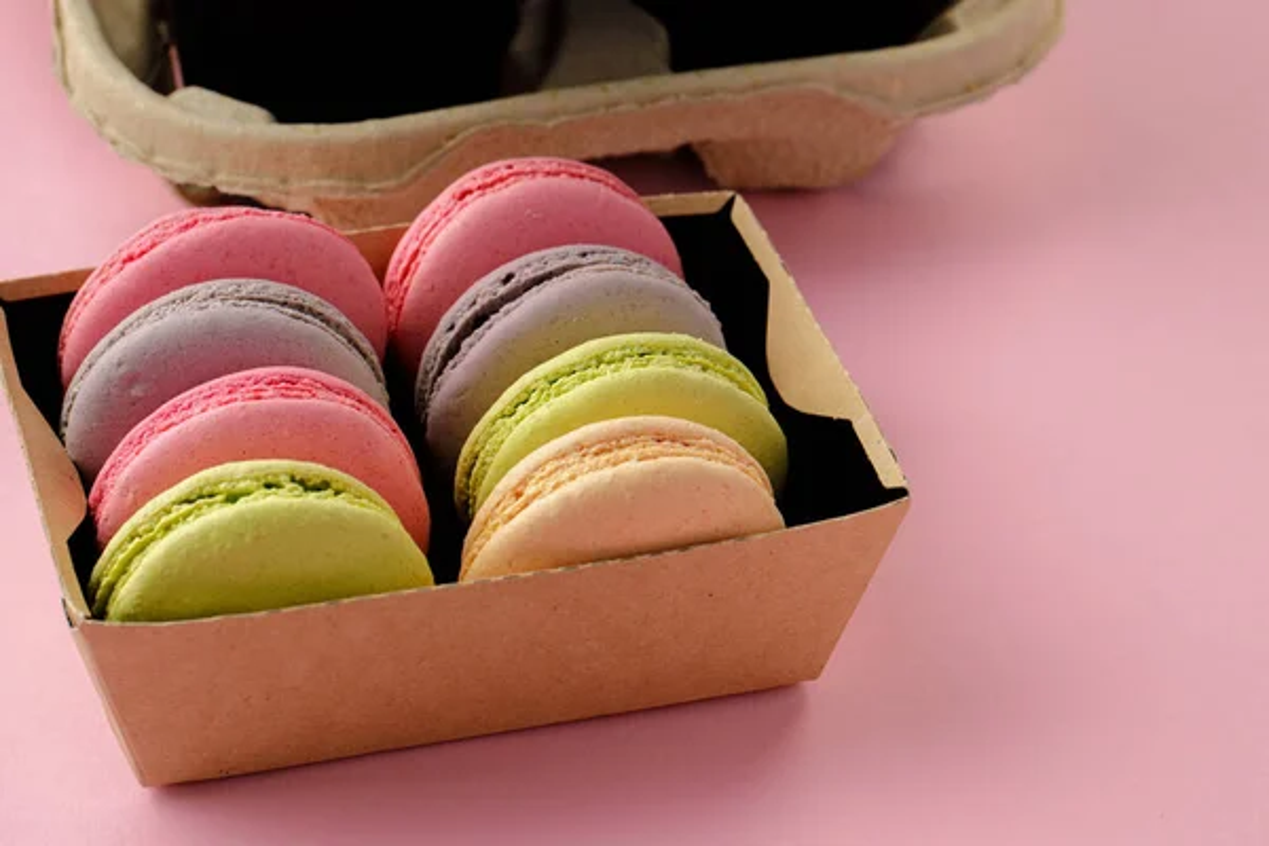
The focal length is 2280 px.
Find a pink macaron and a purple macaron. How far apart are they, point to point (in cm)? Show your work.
Pink macaron: at (263, 436), depth ≈ 31.3 cm
Purple macaron: at (201, 356), depth ≈ 32.7 cm
Offset across the image ≈ 1.6 cm
Depth offset = 32.7 - 31.3 = 1.4 cm
Distance = √(offset across the image² + depth offset²) = √(1.6² + 1.4²) = 2.1 cm
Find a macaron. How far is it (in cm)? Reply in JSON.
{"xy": [254, 546], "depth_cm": 29.8}
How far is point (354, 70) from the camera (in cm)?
43.2
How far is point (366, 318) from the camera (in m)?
0.354
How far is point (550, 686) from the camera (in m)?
0.324
